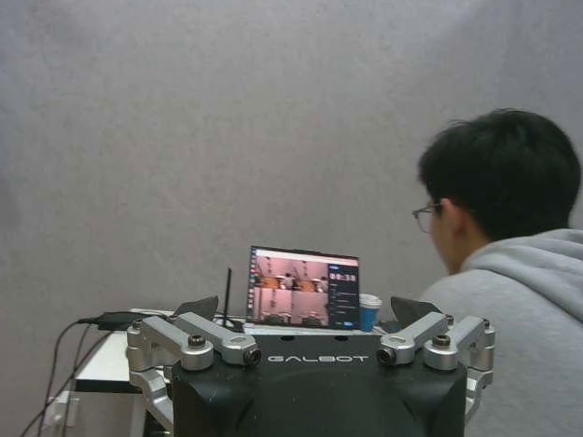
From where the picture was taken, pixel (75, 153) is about one hundred eleven centimetres away.
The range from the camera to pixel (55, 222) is one hundred ten centimetres.
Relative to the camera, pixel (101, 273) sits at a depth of one hundred thirteen centimetres.
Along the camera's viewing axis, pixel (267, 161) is one hundred twenty-three centimetres out.
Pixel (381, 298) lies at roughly one hundred thirty-three centimetres from the camera.
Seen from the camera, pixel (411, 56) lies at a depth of one hundred thirty-four centimetres.
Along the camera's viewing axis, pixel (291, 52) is one hundred twenty-four centimetres out.
